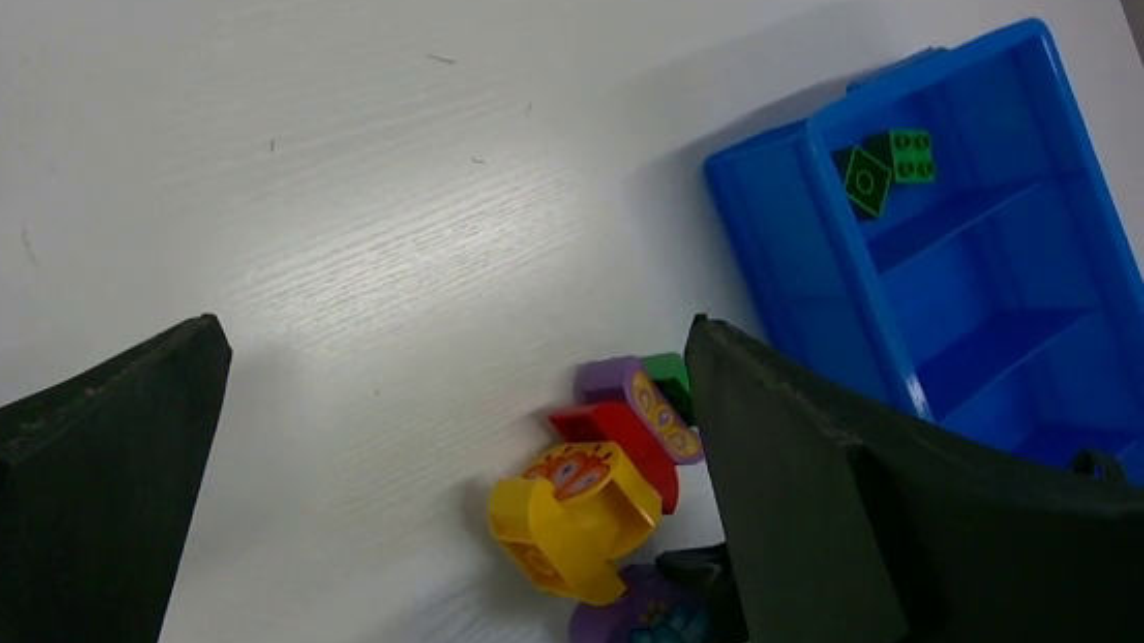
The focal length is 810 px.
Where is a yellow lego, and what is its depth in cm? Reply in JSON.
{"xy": [580, 507], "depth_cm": 33.6}
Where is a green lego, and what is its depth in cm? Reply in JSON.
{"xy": [907, 149], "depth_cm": 47.1}
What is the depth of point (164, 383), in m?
0.122
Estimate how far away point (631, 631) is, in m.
0.333
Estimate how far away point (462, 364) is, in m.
0.375
